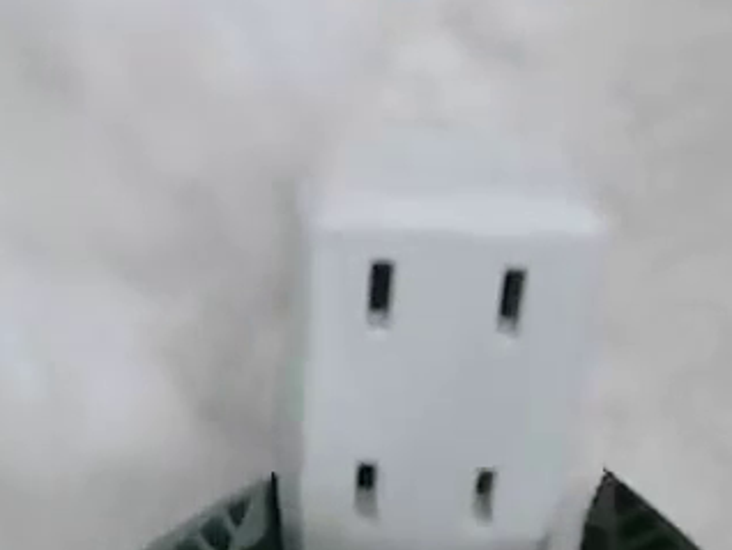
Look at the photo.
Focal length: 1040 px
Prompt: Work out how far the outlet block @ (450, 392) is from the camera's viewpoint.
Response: Seen from the camera, the outlet block @ (450, 392) lies at a depth of 99mm.

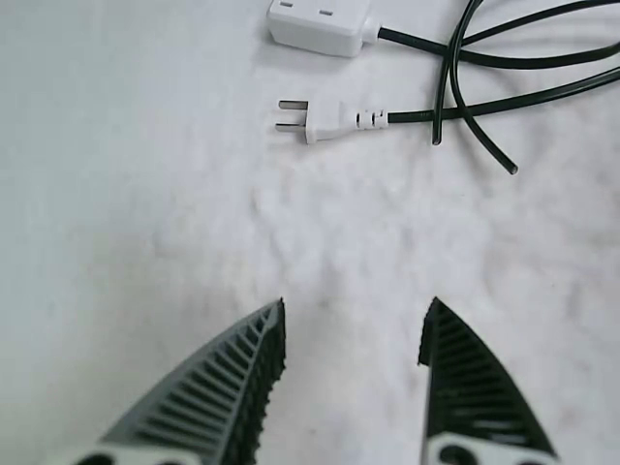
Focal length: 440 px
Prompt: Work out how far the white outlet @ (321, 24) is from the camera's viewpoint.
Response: Seen from the camera, the white outlet @ (321, 24) lies at a depth of 212mm.

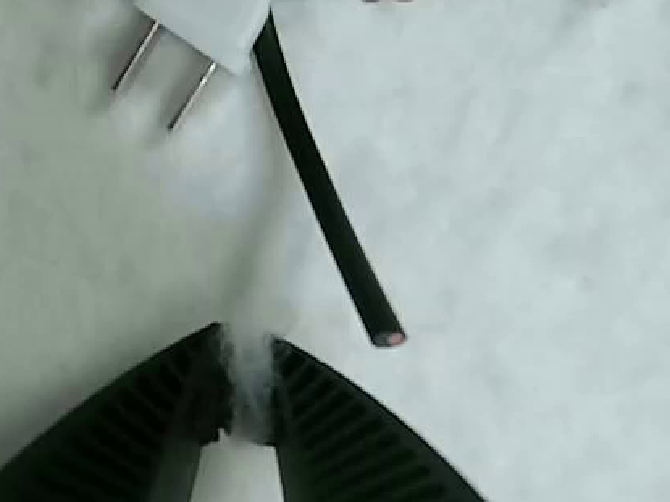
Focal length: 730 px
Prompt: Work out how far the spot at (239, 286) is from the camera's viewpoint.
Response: Seen from the camera, the spot at (239, 286) lies at a depth of 134mm.

